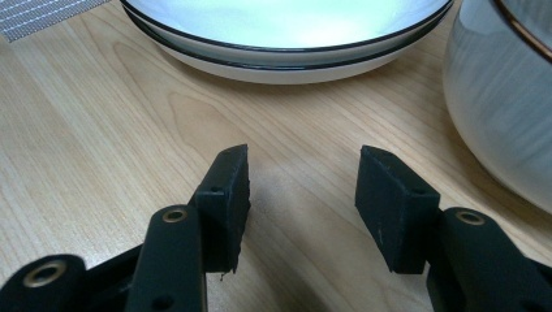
Depth reading at the white bowl at (501, 98), in centimetres? A rough figure will do. Number only. 7
Depth reading at the wide plate at (287, 26), in centimetres? A rough figure will do. Number only. 16
Depth reading at the spot at (266, 200), in centimetres? A rough figure will do. Number only. 11
Depth reading at the spot at (486, 151), in centimetres? A rough figure will do. Number only. 9
Depth reading at the spot at (406, 209), in centimetres? A rough figure will do. Number only. 7
Depth reading at the spot at (317, 66), in centimetres? A rough figure will do. Number only. 11
What is the distance between the camera and the spot at (404, 245), in centimetres? A rough figure will do. Number only. 7
Give me the direct distance from the wide plate at (287, 26) to the spot at (404, 245). Use centimetres. A rough figure will do. Number only. 13
